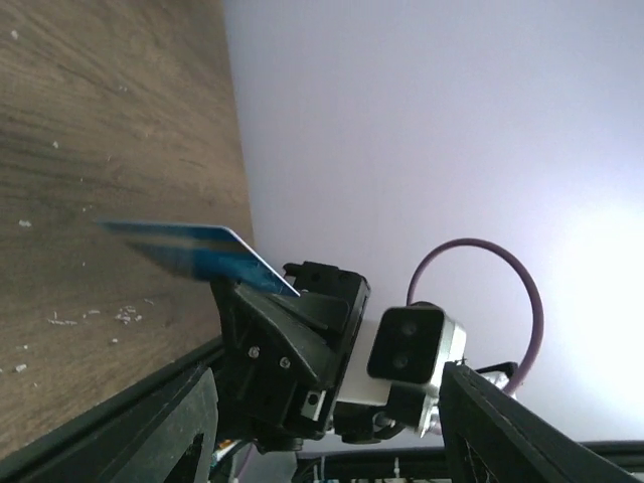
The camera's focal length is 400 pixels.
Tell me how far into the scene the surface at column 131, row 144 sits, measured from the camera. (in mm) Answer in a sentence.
The camera sees the surface at column 131, row 144 at a depth of 431 mm.
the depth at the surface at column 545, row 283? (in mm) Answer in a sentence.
The surface at column 545, row 283 appears at a camera distance of 706 mm.
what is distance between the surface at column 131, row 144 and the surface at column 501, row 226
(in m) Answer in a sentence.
The direct distance between the surface at column 131, row 144 and the surface at column 501, row 226 works out to 0.613 m.
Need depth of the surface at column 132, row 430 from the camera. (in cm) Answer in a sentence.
The surface at column 132, row 430 sits 6.2 cm from the camera.
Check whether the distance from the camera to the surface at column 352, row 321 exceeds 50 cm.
no
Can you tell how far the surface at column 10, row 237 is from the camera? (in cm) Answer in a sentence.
The surface at column 10, row 237 sits 28.1 cm from the camera.
